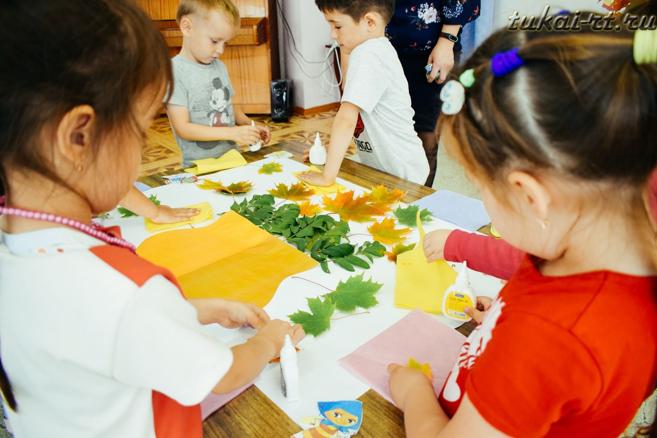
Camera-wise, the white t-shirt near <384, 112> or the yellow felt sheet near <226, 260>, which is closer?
yellow felt sheet
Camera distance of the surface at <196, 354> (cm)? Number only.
62.3
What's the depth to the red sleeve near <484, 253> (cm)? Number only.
95.3
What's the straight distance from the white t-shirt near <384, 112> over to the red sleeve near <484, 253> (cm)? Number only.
69.0
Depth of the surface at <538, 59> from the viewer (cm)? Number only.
58.5
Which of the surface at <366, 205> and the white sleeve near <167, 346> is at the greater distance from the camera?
surface at <366, 205>
